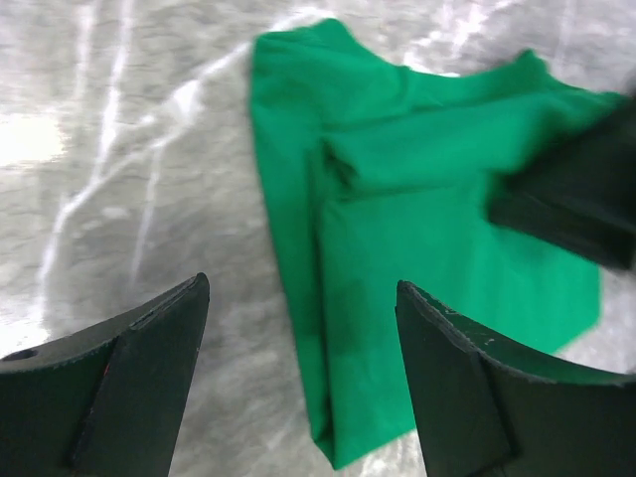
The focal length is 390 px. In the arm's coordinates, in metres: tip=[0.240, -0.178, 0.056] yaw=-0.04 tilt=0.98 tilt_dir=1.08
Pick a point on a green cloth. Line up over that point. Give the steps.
Green cloth: at (383, 156)
Spot straight below the gripper: (253, 274)
Gap right in the picture ≈ 0.056 m
Gap up in the picture ≈ 0.058 m
Picture right, in the arm's axes = (cos(yaw), sin(yaw)) = (cos(-0.04), sin(-0.04)) = (0.999, -0.040)
Picture up, in the arm's axes = (-sin(yaw), cos(yaw)) = (0.040, 0.999)
Move = gap right × picture right + gap up × picture up = 0.056 × (0.999, -0.040) + 0.058 × (0.040, 0.999) = (0.058, 0.056) m
New position = tip + move = (0.240, -0.178) + (0.058, 0.056) = (0.298, -0.122) m
Distance to move = √(0.058² + 0.056²) = 0.081 m
Lined up before the move (within 0.02 m)? 0.081 ≥ 0.02, so no
